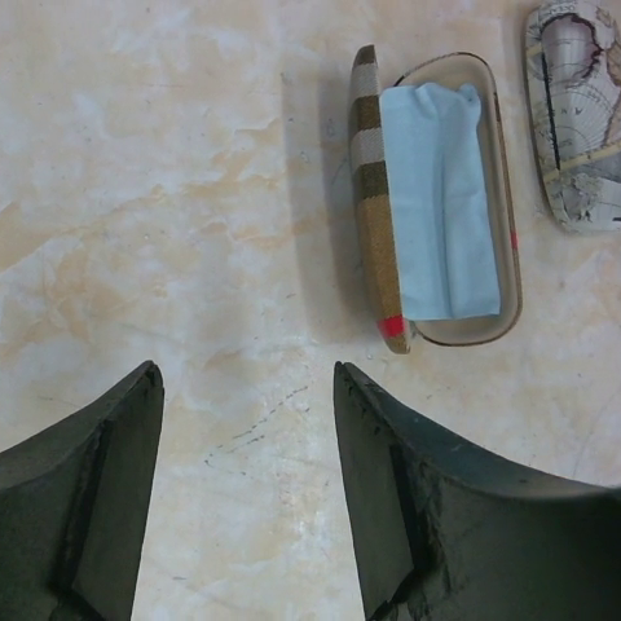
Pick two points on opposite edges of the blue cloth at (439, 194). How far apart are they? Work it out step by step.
Real size ≈ 13.1 cm
Opposite edges: (428, 85), (452, 318)
Size in pixels = √((452 − 428)² + (318 − 85)²) = 234 px
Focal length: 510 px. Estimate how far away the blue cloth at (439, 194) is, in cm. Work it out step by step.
Depth = focal length × real size / size in pixels = 510 × 13.1 / 234 = 28.6 cm
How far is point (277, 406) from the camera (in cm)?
27.3
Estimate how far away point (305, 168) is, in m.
0.288
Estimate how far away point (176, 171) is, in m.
0.267
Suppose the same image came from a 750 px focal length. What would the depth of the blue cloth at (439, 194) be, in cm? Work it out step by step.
Depth = focal length × real size / size in pixels = 750 × 13.1 / 234 = 42.0 cm
